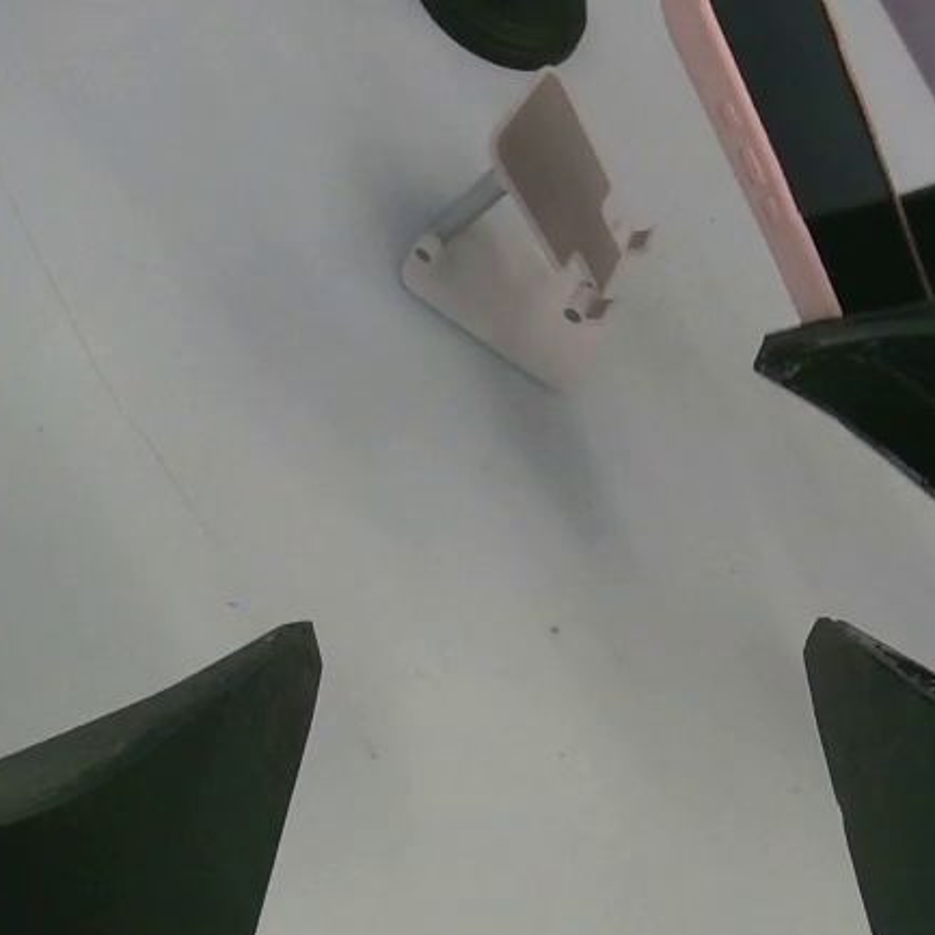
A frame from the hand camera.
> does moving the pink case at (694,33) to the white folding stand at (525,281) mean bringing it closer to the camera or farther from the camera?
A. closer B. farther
B.
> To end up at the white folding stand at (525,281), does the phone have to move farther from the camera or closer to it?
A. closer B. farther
B.
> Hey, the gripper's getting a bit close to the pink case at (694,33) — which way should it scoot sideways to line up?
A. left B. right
B.
